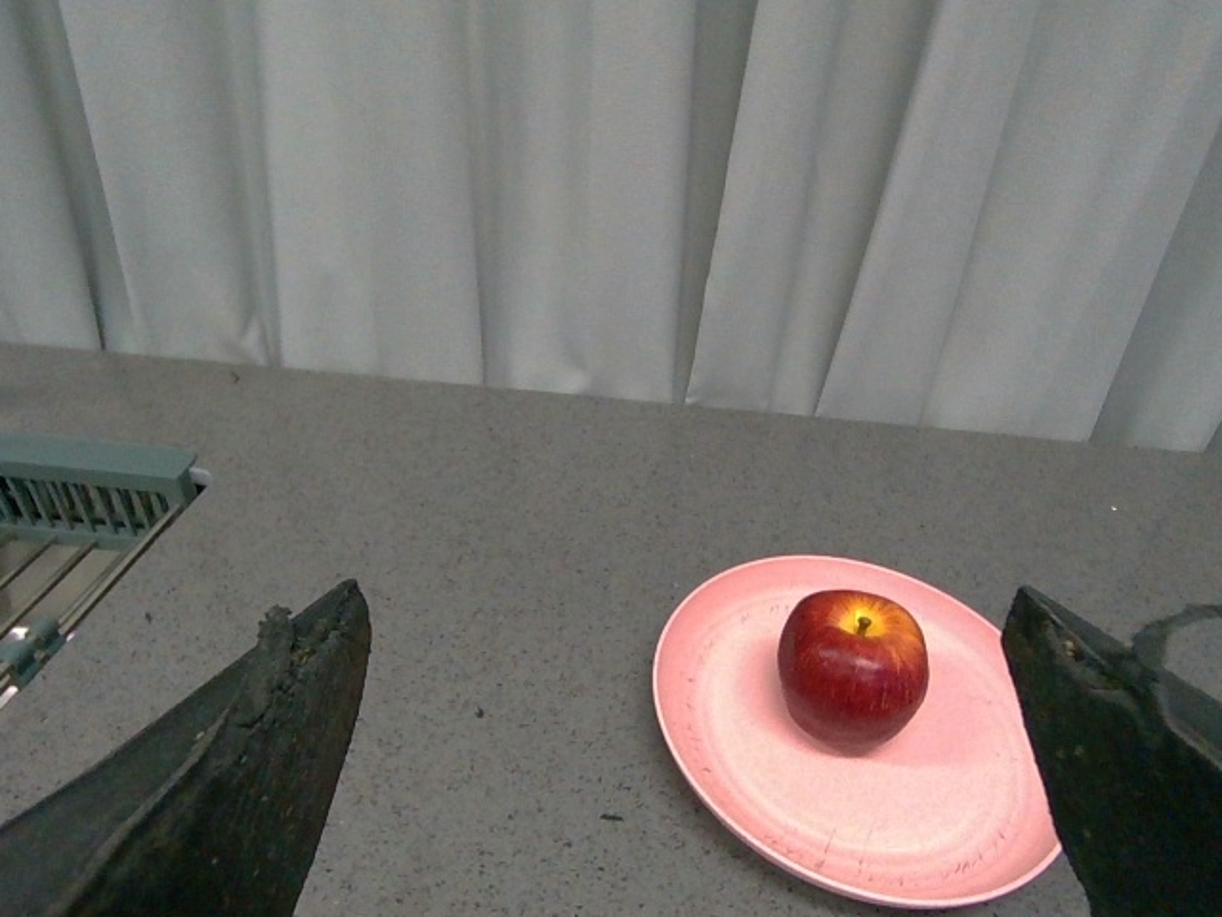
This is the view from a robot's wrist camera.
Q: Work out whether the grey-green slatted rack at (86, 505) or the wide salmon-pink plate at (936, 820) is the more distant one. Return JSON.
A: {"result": "grey-green slatted rack"}
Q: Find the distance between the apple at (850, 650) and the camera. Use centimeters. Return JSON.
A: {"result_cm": 38.3}
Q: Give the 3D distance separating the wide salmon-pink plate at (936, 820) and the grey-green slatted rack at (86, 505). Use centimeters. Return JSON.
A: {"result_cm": 64.5}
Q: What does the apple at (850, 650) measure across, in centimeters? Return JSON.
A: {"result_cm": 7.4}
